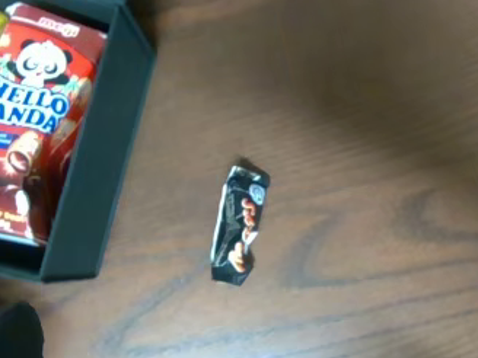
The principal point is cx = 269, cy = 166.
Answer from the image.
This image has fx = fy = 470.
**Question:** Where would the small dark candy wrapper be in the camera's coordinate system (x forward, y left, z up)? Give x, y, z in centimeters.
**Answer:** (34.3, 1.6, -1.3)

